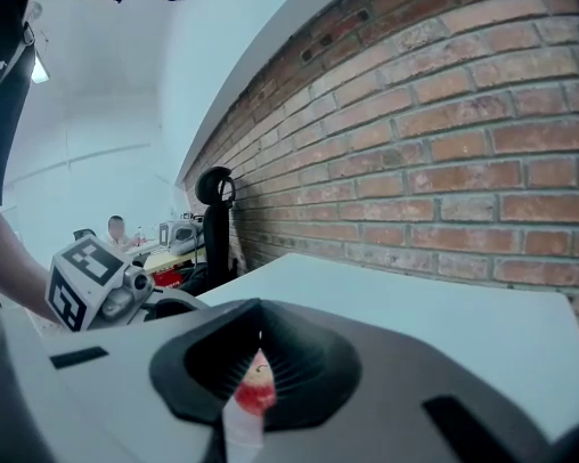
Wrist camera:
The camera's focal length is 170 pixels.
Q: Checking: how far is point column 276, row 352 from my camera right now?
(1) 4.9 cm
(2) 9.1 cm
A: 2
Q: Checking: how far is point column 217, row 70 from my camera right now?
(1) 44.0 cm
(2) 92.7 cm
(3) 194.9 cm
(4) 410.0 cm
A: 1
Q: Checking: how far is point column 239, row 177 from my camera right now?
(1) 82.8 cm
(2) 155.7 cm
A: 1
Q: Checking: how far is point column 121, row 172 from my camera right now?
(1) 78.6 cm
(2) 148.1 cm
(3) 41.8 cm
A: 2
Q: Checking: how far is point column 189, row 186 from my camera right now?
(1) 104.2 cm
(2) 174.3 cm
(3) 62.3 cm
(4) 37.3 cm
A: 2
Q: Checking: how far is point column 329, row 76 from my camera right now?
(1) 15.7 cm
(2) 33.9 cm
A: 2
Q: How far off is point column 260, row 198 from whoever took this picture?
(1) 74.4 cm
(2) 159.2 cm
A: 1
